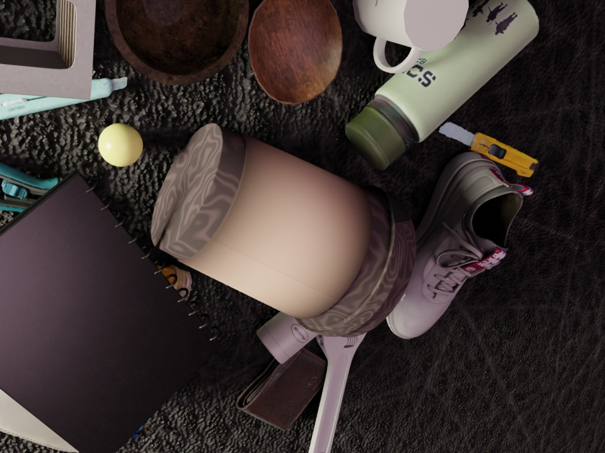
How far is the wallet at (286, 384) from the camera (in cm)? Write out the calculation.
Endpoints: (311, 351), (258, 419)
Real size ≈ 11.8 cm
Apparent size = √((311 − 258)² + (419 − 351)²) = 86 px
Focal length ≈ 580 px
Distance = focal length × real size / apparent size = 580 × 11.8 / 86 = 79.6 cm
